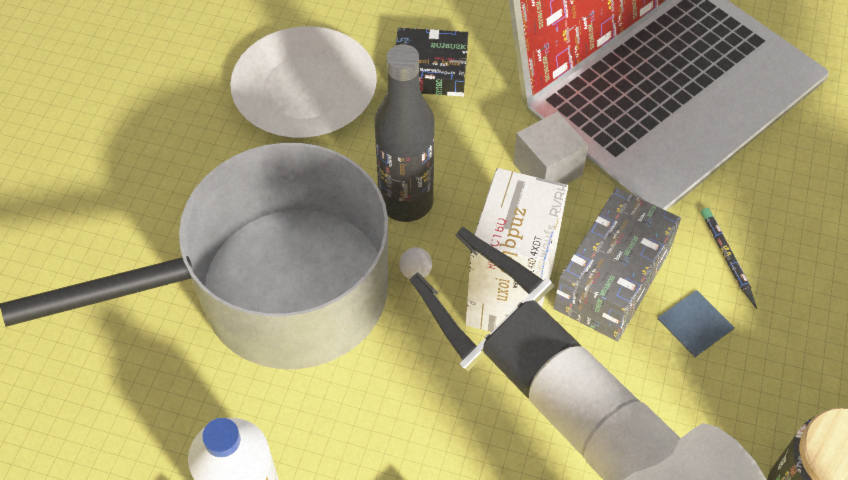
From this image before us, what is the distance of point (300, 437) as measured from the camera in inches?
42.02

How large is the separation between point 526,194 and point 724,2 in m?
0.50

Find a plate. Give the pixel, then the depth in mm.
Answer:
(303, 81), 1306 mm

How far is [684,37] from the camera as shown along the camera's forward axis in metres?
1.33

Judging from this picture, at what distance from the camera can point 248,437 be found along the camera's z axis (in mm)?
939

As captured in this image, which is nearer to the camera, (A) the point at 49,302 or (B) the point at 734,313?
(A) the point at 49,302

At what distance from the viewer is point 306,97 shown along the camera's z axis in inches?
50.88

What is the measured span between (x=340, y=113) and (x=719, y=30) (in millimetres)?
471

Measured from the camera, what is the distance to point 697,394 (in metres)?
1.09

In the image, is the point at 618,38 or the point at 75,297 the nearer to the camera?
the point at 75,297

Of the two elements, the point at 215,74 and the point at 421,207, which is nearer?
the point at 421,207

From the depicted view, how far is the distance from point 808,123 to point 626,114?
21.2 centimetres

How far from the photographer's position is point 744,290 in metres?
1.15

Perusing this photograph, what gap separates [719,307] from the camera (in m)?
1.15

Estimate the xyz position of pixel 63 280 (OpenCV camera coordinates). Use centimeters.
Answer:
(-37.9, 4.3, 116.2)

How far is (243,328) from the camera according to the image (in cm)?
104.4

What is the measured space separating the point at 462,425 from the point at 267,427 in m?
0.19

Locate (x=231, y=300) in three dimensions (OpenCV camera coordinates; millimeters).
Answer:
(-199, 63, 1145)
